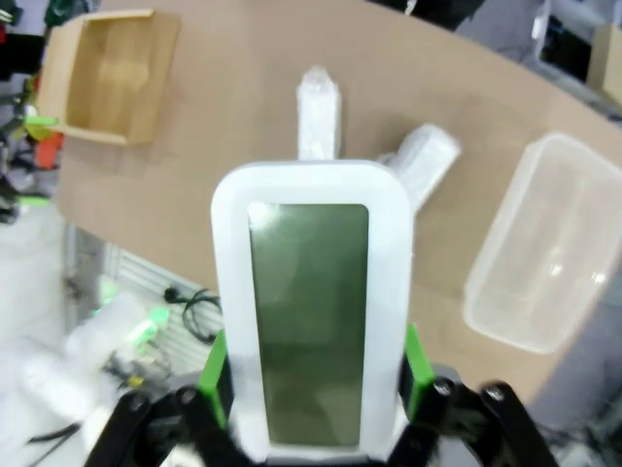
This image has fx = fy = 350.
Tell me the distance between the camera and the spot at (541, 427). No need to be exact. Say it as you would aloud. one hundred sixty-four centimetres
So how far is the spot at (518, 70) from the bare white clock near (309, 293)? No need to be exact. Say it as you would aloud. fifty-eight centimetres
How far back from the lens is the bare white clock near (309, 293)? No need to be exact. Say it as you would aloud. eleven centimetres
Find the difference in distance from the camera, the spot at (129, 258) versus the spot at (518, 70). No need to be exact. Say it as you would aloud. thirty-nine centimetres
